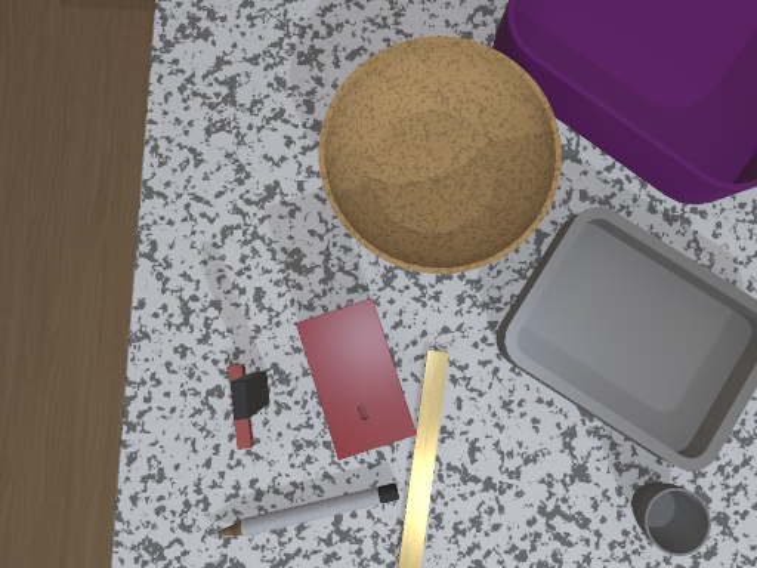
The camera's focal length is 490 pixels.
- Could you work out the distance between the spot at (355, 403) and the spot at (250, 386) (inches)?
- 2.8 in.
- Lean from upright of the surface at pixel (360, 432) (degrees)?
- 90°.
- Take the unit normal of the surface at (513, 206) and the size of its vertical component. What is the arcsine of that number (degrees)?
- 44°.
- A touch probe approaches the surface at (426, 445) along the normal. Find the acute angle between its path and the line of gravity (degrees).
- 0°.
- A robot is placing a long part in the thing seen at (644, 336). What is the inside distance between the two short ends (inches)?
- 6.1 in.
